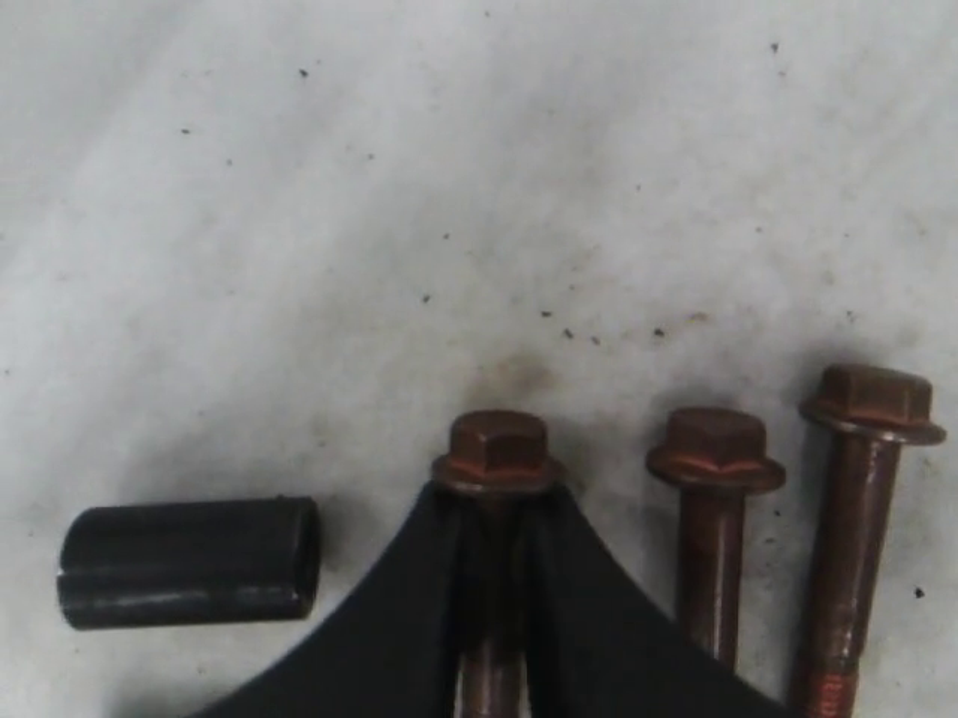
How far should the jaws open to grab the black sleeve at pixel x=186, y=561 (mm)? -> Roughly 17 mm.
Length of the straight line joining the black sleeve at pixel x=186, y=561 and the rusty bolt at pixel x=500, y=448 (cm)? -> Straight line: 4.7 cm.
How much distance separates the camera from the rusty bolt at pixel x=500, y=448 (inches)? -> It's roughly 4.1 in from the lens.
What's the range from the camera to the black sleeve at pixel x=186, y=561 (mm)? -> It's about 106 mm away.
